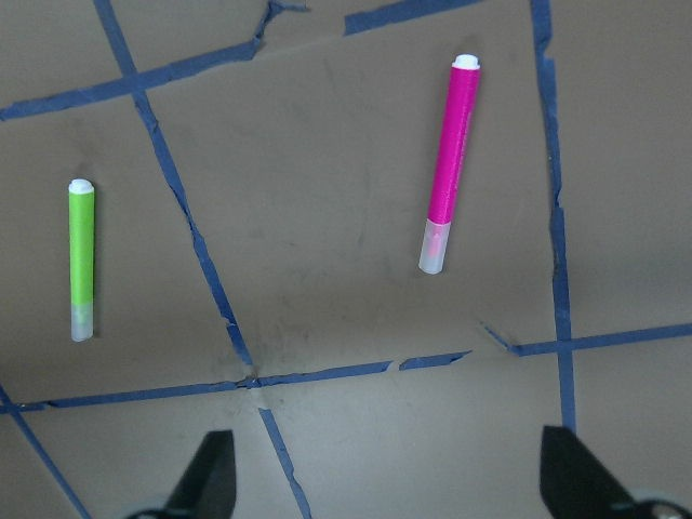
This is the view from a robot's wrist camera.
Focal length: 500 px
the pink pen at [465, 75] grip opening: 1.5 cm
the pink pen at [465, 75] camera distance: 27.2 cm
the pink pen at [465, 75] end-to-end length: 13.4 cm
